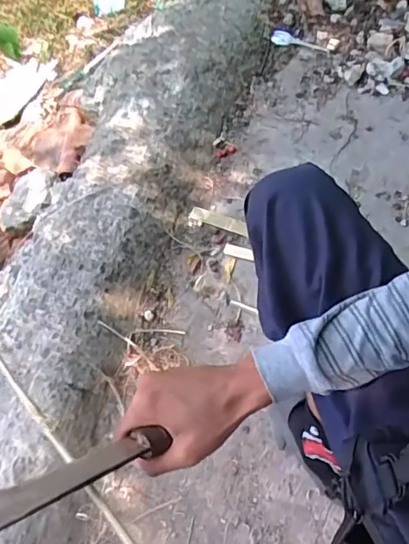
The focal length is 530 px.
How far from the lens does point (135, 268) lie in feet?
3.495

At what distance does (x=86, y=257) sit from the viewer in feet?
3.425

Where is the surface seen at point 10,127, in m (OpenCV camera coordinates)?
(-0.653, -0.495, 1.910)

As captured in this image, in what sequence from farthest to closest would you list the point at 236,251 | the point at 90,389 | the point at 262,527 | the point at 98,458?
the point at 236,251, the point at 90,389, the point at 262,527, the point at 98,458

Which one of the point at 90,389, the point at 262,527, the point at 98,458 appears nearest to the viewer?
the point at 98,458

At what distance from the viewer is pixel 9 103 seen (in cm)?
207.9

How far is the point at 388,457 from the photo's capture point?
39.3cm

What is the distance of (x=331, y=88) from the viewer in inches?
52.05

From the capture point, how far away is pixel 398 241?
1081 mm

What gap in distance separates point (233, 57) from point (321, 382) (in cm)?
110.3

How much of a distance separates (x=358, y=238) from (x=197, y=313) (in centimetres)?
55.2

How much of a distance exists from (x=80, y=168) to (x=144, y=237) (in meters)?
0.226

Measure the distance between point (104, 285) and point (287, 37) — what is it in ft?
2.857

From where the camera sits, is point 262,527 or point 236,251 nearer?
point 262,527

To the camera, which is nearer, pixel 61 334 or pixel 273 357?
pixel 273 357

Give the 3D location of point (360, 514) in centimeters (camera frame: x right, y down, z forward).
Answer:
(12.3, 19.1, 39.9)

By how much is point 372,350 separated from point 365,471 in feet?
0.345

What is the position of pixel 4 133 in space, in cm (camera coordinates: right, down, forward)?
(-66.7, -47.2, 189.3)

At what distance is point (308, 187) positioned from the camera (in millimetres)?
580

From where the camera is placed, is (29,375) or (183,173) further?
(183,173)

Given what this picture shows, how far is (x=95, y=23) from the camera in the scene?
82.54 inches

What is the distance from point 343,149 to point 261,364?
0.886m

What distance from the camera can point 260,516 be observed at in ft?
2.819
